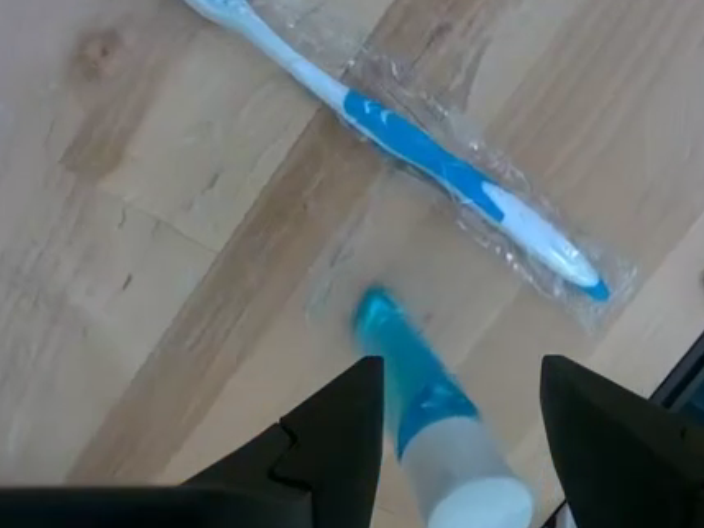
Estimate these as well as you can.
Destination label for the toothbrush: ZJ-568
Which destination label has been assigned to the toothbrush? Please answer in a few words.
Label ZJ-568
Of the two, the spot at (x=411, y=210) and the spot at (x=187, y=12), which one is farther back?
The spot at (x=411, y=210).
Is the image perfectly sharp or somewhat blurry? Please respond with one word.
Blurry
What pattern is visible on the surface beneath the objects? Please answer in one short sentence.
The surface displays a wood-grain pattern with lighter and darker bands.
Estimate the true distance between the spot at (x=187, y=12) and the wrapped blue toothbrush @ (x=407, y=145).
6.6 centimetres.
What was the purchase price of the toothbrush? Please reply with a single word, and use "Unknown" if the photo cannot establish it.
Unknown
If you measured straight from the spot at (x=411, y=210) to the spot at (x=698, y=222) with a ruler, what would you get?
11.7 centimetres.
